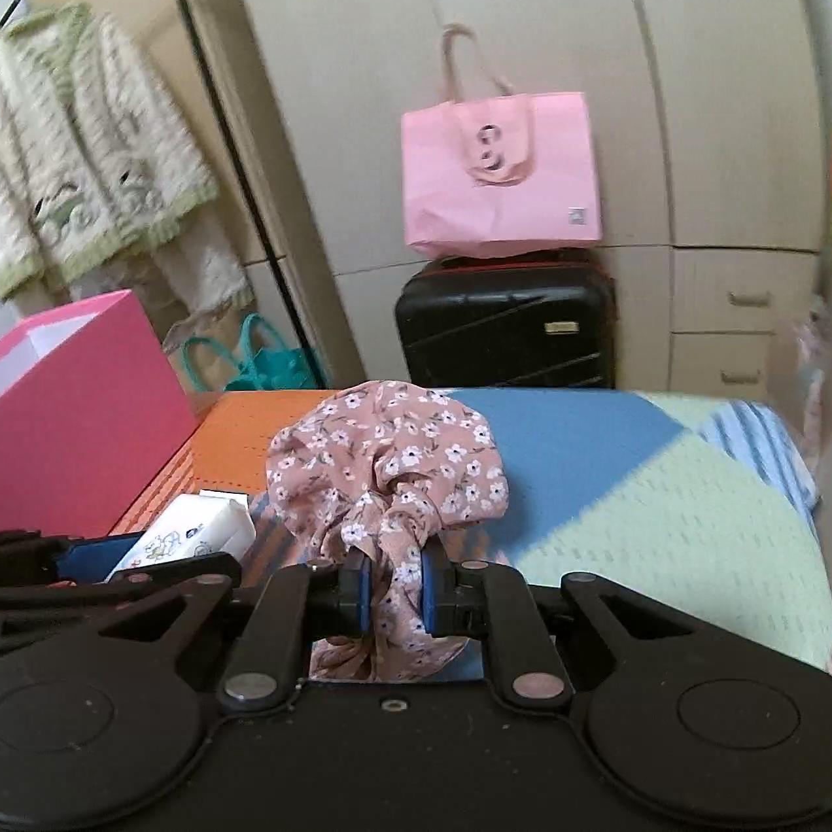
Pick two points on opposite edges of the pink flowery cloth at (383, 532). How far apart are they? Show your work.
Physical span ≈ 5.9 cm
Endpoints: (308, 550), (507, 503)
Span in pixels = √((507 − 308)² + (550 − 503)²) = 204 px
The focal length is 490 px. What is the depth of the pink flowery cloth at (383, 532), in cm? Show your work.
Distance = focal length × physical span / span in pixels = 490 × 5.9 / 204 = 14.2 cm
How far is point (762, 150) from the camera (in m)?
0.565
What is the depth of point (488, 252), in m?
0.746
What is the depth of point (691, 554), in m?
0.163
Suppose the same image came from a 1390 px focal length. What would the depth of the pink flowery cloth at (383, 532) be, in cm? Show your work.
Distance = focal length × physical span / span in pixels = 1390 × 5.9 / 204 = 40.2 cm
